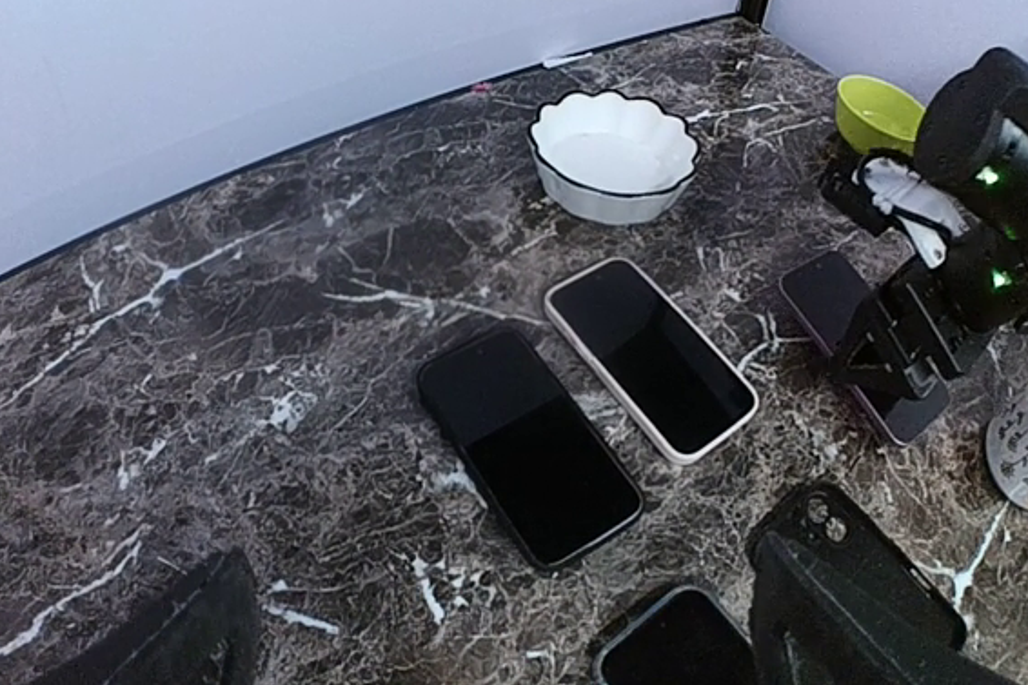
How wide is the white scalloped bowl at (x=612, y=157), so I know how far to open the claw, in cm? Roughly is fine. -> Roughly 13 cm
Measure how far the small green bowl at (x=867, y=100) and the white scalloped bowl at (x=612, y=157) are from each other. Answer in cm. Roughly is fine. -> Roughly 32 cm
How far does the camera sit from the small green bowl at (x=867, y=100), in cm? Roughly is fine. -> Roughly 58 cm
